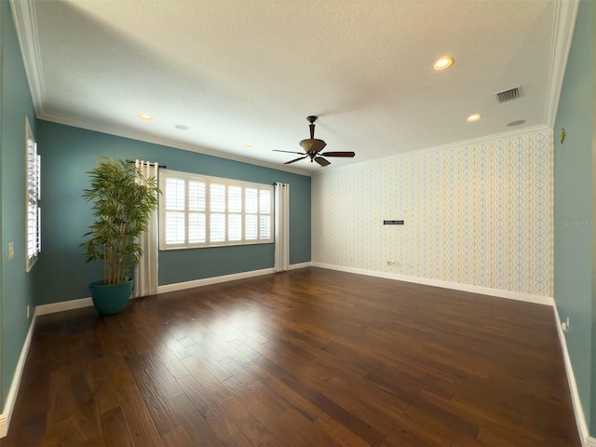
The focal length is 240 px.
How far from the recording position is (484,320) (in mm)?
3059

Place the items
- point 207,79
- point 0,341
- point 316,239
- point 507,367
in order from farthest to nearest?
point 316,239
point 207,79
point 507,367
point 0,341

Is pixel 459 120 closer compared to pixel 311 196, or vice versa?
pixel 459 120

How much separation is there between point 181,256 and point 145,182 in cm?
146

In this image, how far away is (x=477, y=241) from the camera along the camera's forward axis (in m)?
4.32

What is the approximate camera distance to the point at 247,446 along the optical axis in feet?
4.41

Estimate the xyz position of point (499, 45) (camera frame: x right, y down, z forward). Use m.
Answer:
(1.67, -1.48, 1.98)

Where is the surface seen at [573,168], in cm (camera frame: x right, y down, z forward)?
(221, -44, 192)

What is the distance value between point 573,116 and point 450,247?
3141mm

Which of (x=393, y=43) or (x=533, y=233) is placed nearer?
(x=393, y=43)

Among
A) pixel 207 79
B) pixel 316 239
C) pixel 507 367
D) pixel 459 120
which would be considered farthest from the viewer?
pixel 316 239

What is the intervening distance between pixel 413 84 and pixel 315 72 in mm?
1075

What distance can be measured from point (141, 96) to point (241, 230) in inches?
126

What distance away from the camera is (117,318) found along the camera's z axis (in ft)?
10.4

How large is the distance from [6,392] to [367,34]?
3535 mm

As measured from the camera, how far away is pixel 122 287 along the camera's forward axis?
10.9 feet

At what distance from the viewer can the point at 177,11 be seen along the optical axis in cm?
170

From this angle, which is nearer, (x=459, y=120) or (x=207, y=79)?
(x=207, y=79)

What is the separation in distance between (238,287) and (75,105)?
3.62 meters

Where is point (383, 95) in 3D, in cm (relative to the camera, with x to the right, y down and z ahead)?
(99, -149, 279)

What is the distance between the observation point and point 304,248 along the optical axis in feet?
22.9

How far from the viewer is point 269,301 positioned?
3830 mm

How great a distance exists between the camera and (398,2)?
161 centimetres
